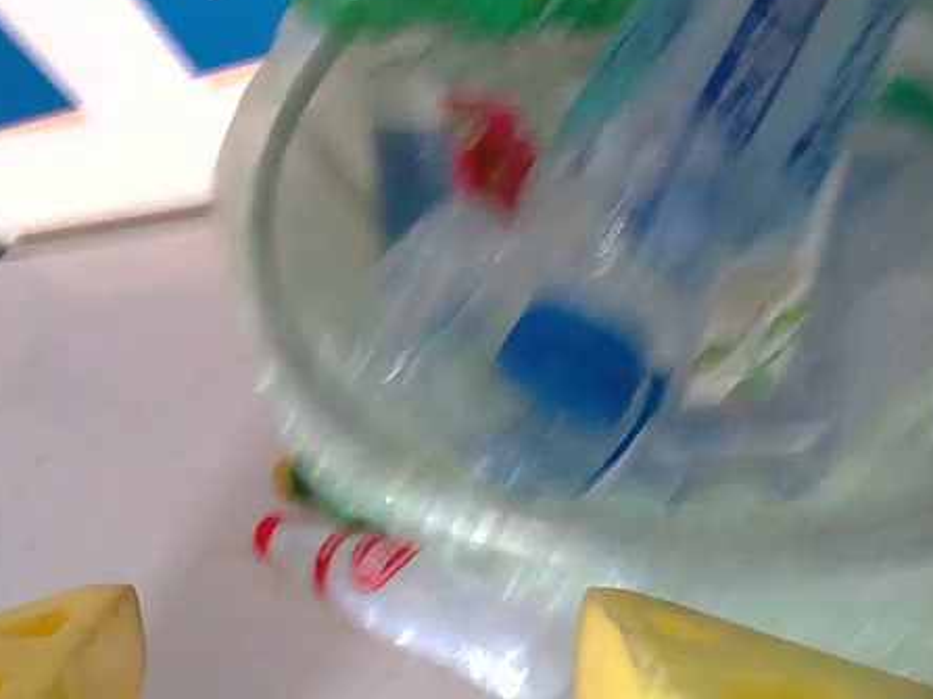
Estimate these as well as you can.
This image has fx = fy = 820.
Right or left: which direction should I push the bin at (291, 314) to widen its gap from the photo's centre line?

left

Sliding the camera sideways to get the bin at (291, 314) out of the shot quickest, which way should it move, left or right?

right

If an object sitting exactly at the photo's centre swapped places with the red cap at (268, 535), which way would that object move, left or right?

left

